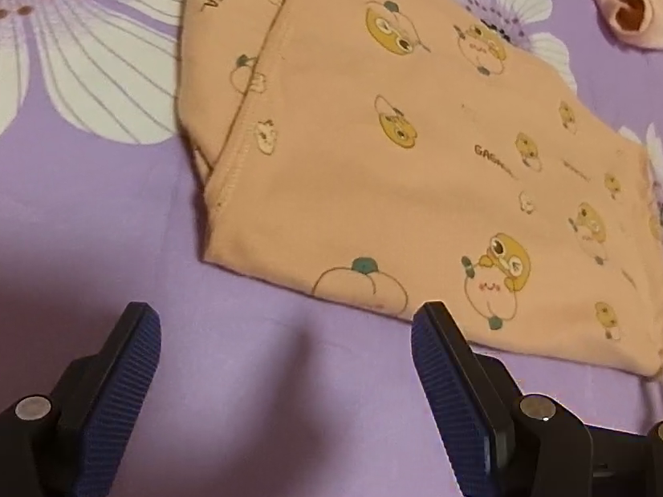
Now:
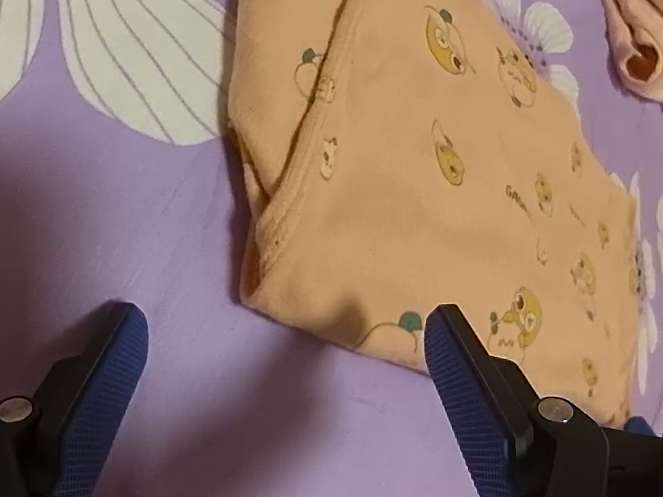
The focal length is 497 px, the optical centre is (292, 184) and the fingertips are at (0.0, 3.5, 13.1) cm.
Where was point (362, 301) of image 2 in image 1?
[312, 250]
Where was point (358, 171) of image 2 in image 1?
[298, 145]
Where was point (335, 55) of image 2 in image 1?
[266, 56]
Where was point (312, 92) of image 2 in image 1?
[246, 88]
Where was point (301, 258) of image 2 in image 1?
[244, 216]
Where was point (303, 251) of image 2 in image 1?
[245, 211]
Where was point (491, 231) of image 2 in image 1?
[458, 187]
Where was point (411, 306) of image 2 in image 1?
[364, 253]
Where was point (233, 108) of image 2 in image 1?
[181, 111]
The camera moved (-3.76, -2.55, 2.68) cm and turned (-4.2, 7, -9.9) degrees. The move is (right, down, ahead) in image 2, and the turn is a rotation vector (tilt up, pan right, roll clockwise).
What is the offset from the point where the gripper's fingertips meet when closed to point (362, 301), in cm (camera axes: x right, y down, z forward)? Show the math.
Same point in image 1: (312, 250)
Lens distortion: small
Without the rotation = (312, 250) rotated by (4.2, -7, 9.9) degrees = (243, 211)
Shift in x = 243 - 362 = -119 px
Pixels from centre = 243 - 292 = -49 px
Depth = (focal length · move right - pixels from centre · move ahead) / shift = (497 · (-3.76) - (-49) · 2.68) / (-119) = (-1868.72 - (-131.32)) / (-119) = -1737.4 / (-119) = 14.6 cm
Right of the camera = (x - centre x) · depth / focal length = (362 - 292) · 14.6 / 497 = 2.1 cm
Down from the camera = (y - centre y) · depth / focal length = (301 - 184) · 14.6 / 497 = 3.4 cm
Offset = (right, down, depth) - fingertips = (2.1, 3.4, 14.6) - (0.0, 3.5, 13.1) = (2.1, -0.1, 1.5) cm
Between the fingers? maybe
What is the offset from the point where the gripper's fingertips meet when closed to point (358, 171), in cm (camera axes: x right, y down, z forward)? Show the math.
Same point in image 1: (298, 145)
Lens distortion: small
Without the rotation = (298, 145) rotated by (4.2, -7, 9.9) degrees = (247, 104)
Shift in x = 247 - 358 = -111 px
Pixels from centre = 247 - 292 = -45 px
Depth = (focal length · move right - pixels from centre · move ahead) / shift = (497 · (-3.76) - (-45) · 2.68) / (-111) = (-1868.72 - (-120.6)) / (-111) = -1748.12 / (-111) = 15.7 cm
Right of the camera = (x - centre x) · depth / focal length = (358 - 292) · 15.7 / 497 = 2.1 cm
Down from the camera = (y - centre y) · depth / focal length = (171 - 184) · 15.7 / 497 = -0.4 cm
Offset = (right, down, depth) - fingertips = (2.1, -0.4, 15.7) - (0.0, 3.5, 13.1) = (2.1, -3.9, 2.6) cm
Between the fingers? no
